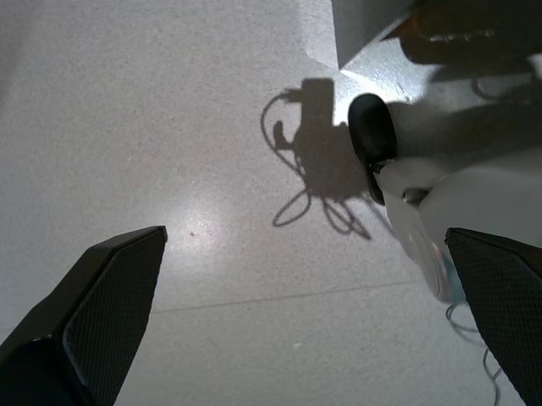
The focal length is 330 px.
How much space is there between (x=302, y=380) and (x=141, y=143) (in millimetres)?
569

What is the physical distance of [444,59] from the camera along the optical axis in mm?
498

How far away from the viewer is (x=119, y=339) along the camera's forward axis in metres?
0.081

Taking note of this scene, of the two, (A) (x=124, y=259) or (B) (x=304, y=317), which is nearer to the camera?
(A) (x=124, y=259)

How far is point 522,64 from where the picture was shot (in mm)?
482

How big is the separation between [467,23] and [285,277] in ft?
1.644

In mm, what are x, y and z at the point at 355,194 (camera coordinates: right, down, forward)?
(147, -22, 566)

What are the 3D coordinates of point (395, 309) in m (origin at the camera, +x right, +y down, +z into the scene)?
(0.223, 0.182, 0.586)

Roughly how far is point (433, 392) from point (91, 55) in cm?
88.8

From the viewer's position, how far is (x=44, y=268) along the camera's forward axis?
0.738 metres

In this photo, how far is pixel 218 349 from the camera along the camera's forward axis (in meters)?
0.699

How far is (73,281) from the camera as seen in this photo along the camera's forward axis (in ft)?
0.247

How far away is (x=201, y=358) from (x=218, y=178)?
0.399 m

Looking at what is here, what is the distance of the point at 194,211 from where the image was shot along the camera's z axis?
63.2cm

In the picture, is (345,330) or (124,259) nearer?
(124,259)

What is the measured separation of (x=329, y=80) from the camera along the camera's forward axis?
0.530 m

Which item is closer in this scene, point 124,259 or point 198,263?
point 124,259

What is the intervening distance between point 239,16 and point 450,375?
0.728 metres

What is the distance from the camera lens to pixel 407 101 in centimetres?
52.4

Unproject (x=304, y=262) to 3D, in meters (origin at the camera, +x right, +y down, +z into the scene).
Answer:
(0.065, 0.103, 0.614)

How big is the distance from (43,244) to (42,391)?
80.3 centimetres
